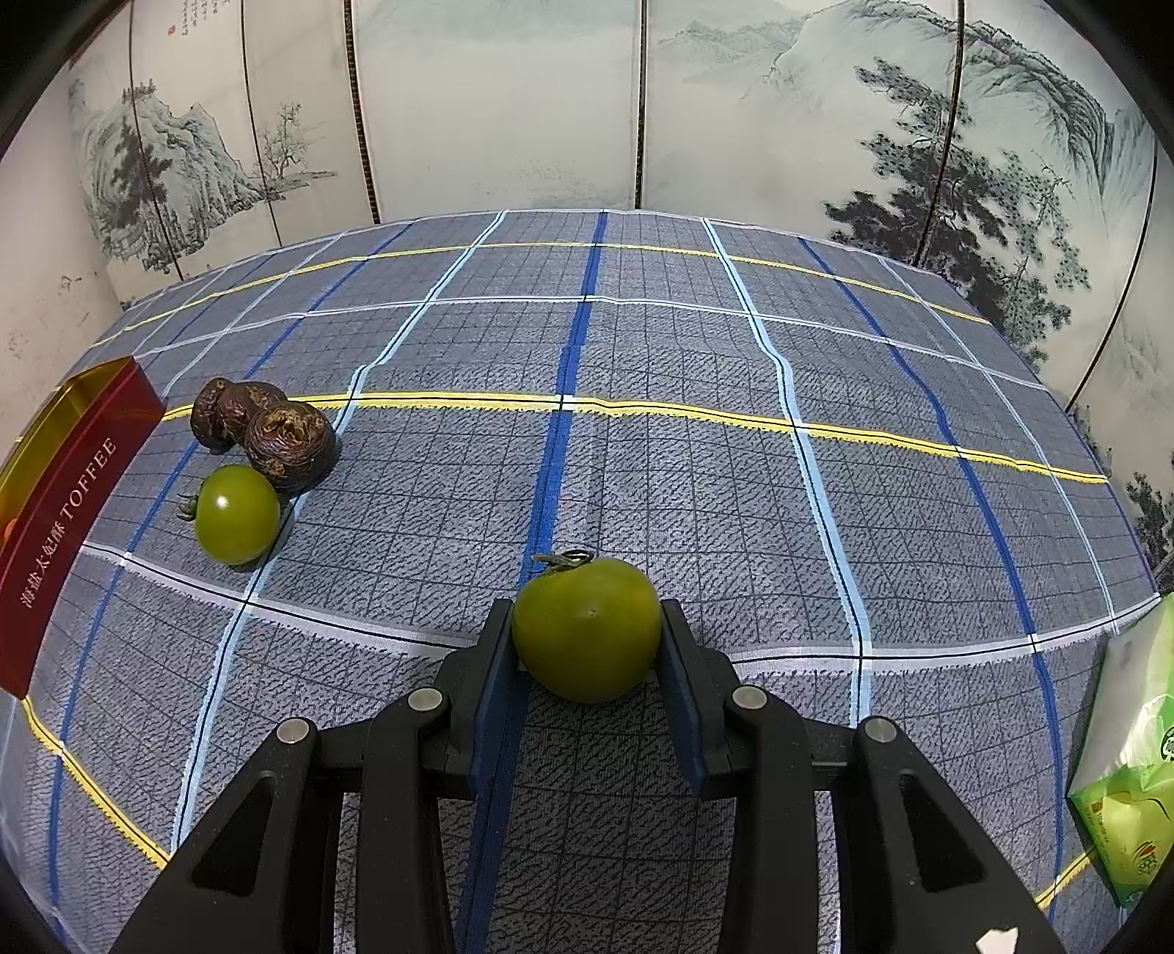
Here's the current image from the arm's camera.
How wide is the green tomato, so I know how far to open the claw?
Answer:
4 centimetres
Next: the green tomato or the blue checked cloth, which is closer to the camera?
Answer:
the green tomato
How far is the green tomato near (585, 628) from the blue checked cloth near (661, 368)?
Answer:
15 centimetres
